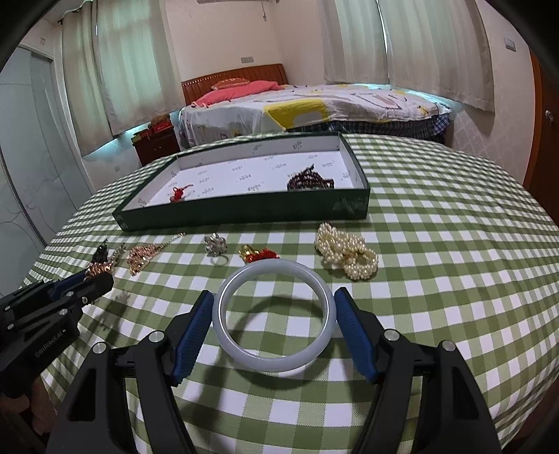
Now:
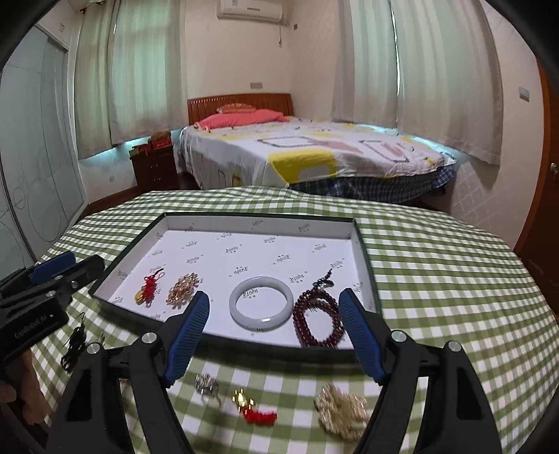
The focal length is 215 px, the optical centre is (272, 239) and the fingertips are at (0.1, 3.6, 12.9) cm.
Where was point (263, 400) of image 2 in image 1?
[267, 251]
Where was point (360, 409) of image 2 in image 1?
[359, 244]
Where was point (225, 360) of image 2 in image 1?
[234, 230]
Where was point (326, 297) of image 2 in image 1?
[318, 179]
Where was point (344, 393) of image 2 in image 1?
[341, 232]
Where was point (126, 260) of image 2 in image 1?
[145, 191]
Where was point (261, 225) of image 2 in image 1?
[260, 148]
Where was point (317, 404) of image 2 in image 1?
[317, 246]
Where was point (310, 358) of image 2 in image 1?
[307, 216]
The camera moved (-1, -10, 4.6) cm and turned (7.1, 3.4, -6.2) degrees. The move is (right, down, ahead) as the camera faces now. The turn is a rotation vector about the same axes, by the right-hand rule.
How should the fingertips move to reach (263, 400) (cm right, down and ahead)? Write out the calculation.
In image 1: (267, 251)
Lens distortion: too large to triangulate
Depth by eye: about 13.9 cm
Right of the camera: about -0.8 cm
Down from the camera: about 13.2 cm
From the fingertips = (right, down, depth) - fingertips = (-0.8, 13.2, 13.9) - (0.1, 3.6, 12.9) = (-0.9, 9.6, 1.0) cm
If I closed now, would that point be between the fingertips? no
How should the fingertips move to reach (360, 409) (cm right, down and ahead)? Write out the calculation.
In image 1: (359, 244)
Lens distortion: too large to triangulate
Depth by eye: about 11.4 cm
Right of the camera: about 6.7 cm
Down from the camera: about 12.9 cm
From the fingertips = (right, down, depth) - fingertips = (6.7, 12.9, 11.4) - (0.1, 3.6, 12.9) = (6.6, 9.3, -1.5) cm
If I closed now, would that point be between the fingertips? no
